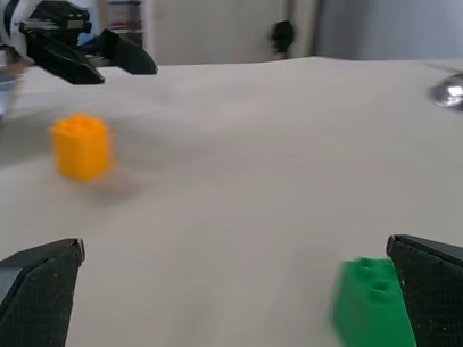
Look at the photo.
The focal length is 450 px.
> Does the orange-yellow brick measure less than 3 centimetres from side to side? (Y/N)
N
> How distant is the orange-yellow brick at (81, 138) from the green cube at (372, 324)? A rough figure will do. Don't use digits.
twenty-four centimetres
